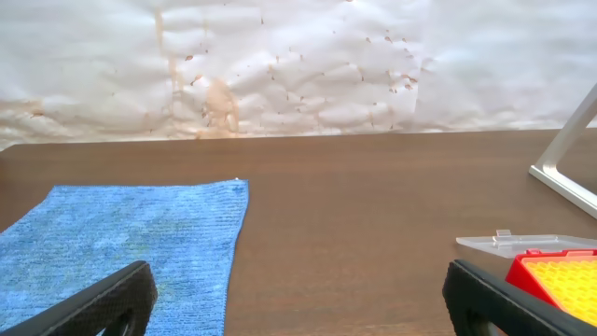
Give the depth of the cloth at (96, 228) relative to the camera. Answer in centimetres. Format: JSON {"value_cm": 37.6}
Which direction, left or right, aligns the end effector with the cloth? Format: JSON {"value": "left"}
